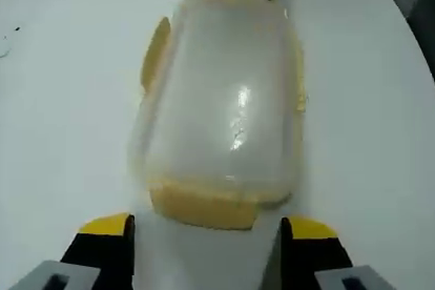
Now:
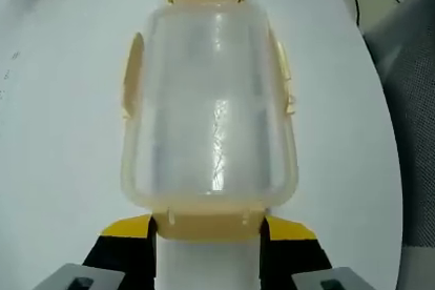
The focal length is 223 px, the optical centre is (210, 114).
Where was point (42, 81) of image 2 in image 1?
out of view
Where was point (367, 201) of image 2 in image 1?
[391, 43]
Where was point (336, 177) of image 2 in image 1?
[356, 15]
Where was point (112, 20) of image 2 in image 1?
out of view
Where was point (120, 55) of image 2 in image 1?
out of view
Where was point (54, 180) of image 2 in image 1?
[90, 12]
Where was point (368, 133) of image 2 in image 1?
[378, 3]
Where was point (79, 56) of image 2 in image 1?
out of view
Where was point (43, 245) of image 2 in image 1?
[49, 69]
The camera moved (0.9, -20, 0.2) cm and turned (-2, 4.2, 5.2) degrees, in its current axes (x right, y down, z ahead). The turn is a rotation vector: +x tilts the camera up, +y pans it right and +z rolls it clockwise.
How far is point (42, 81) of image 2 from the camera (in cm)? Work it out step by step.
Match in image 1: out of view, so can't triangulate
Depth ~ 26.6 cm
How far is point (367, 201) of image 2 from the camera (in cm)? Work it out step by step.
Match in image 1: (391, 43)
Lens distortion: too large to triangulate
Depth ~ 18.7 cm
